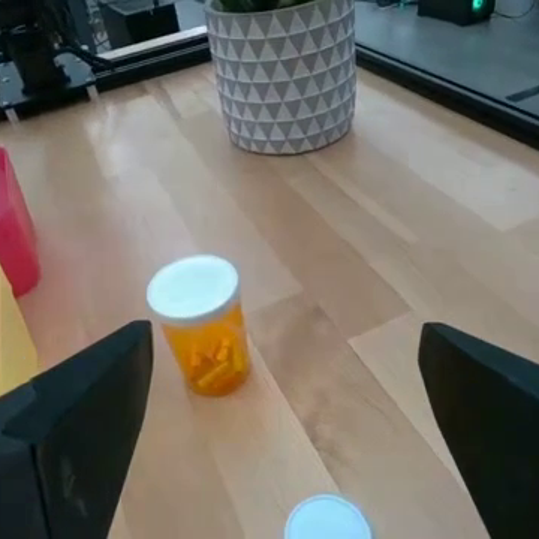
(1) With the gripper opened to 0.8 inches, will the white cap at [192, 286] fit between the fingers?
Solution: No
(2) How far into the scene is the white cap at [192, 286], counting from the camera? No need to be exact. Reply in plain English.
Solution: It's about 9 inches away.
